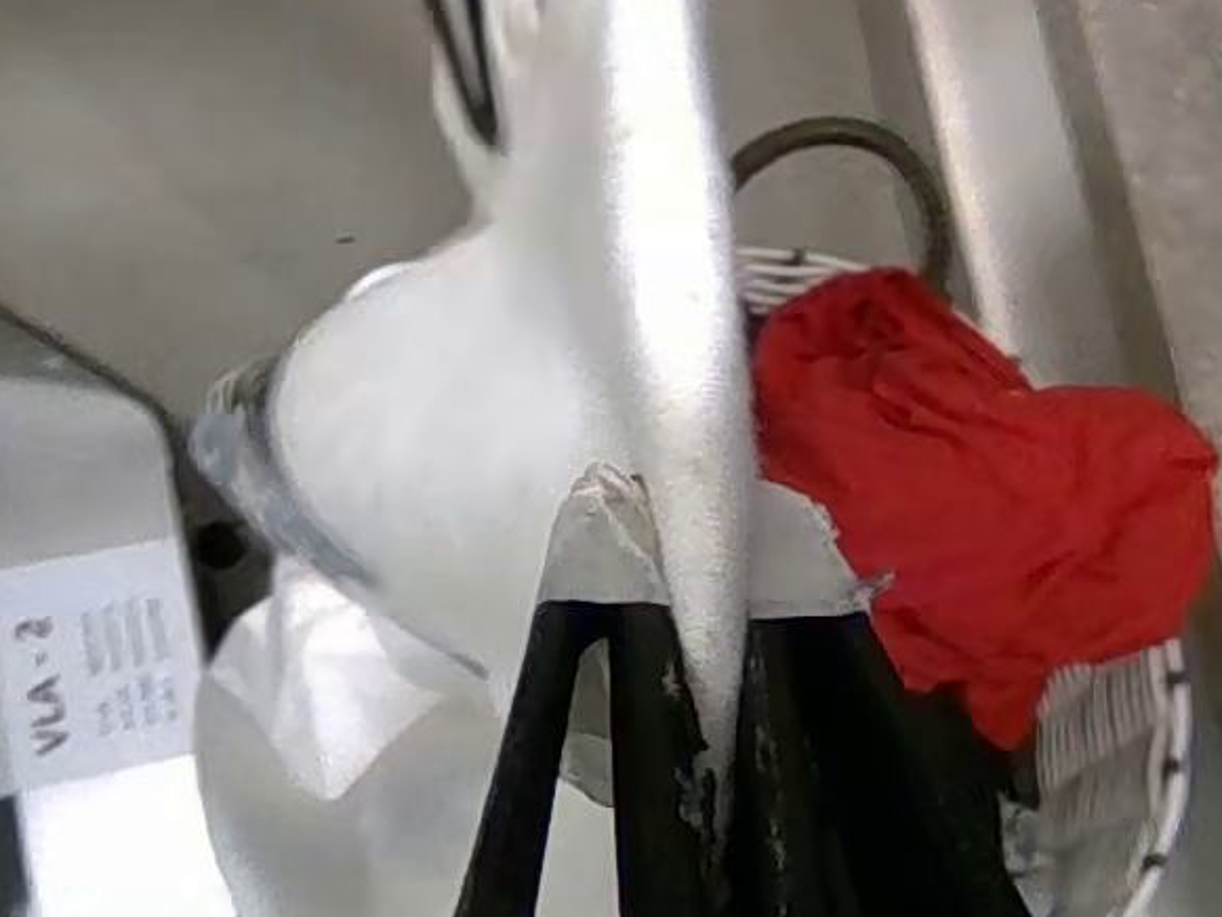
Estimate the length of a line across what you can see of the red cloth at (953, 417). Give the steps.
Actual span ≈ 20.5 cm
Endpoints: (852, 274), (1122, 655)
Span in the image = √((1122 - 852)² + (655 - 274)²) = 467 px
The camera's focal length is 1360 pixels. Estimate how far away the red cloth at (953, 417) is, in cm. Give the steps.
Distance from the camera = focal length · actual span / span in the image = 1360 · 20.5 / 467 = 59.7 cm
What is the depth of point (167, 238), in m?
0.912
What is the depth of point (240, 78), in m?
0.946
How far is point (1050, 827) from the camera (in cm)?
64.4
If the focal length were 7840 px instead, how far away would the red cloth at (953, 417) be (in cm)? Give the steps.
Distance from the camera = focal length · actual span / span in the image = 7840 · 20.5 / 467 = 344.2 cm
